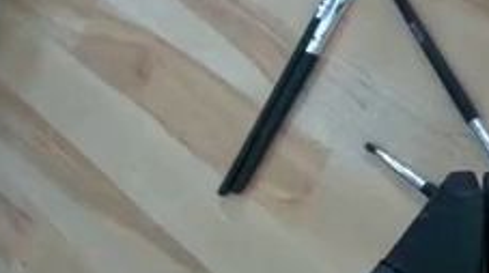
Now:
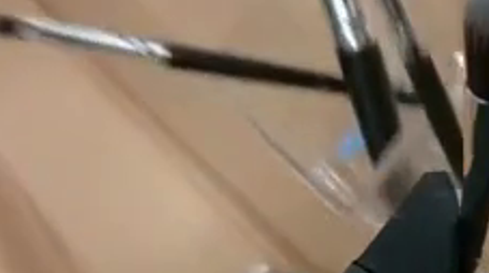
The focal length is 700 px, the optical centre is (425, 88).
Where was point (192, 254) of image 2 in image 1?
out of view
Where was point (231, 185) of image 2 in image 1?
out of view
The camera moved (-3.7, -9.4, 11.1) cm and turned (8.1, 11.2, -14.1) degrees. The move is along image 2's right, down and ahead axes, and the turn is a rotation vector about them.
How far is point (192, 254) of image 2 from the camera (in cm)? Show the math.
Same point in image 1: out of view, so can't triangulate
Estimated depth ≈ 24.4 cm
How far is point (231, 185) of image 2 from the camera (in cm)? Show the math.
Same point in image 1: out of view, so can't triangulate
Estimated depth ≈ 25.2 cm
